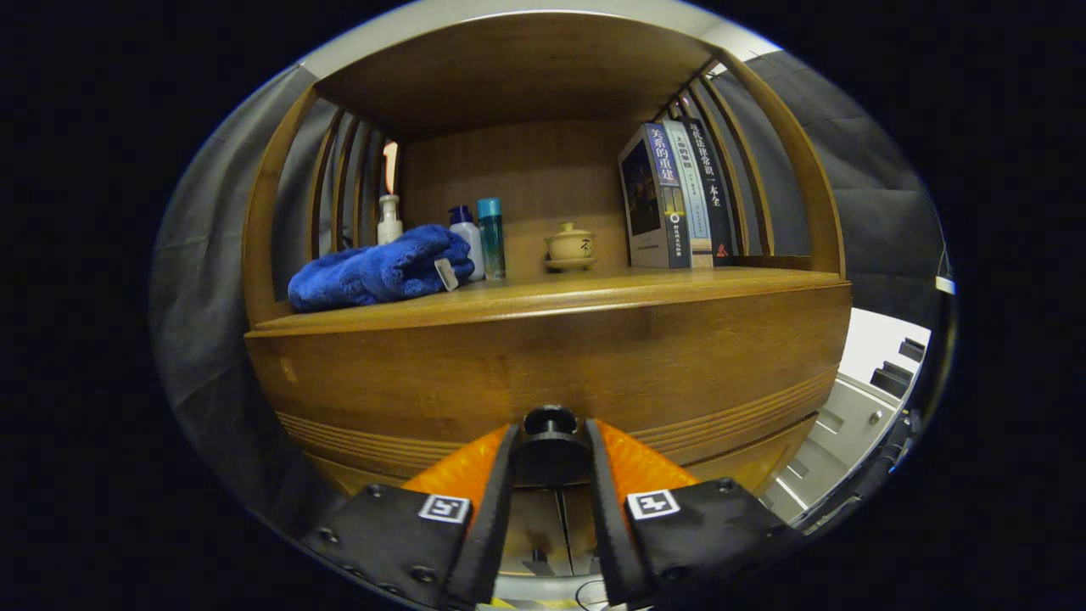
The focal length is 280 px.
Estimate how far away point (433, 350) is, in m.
0.149
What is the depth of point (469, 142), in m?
0.455
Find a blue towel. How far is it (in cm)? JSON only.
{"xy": [377, 270], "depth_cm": 18.9}
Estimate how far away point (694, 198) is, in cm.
30.2
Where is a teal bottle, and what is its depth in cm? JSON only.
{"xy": [491, 238], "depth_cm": 42.3}
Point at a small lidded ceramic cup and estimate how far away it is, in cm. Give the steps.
Pixel: (570, 246)
Endpoints: (547, 248), (594, 245)
Span in pixels = sqrt((594 - 547)^2 + (248 - 245)^2) = 47 px
Physical span: about 7.6 cm
Depth = focal length * physical span / span in pixels = 280 * 7.6 / 47 = 45.3 cm
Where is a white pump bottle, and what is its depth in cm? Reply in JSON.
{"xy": [389, 221], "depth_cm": 39.0}
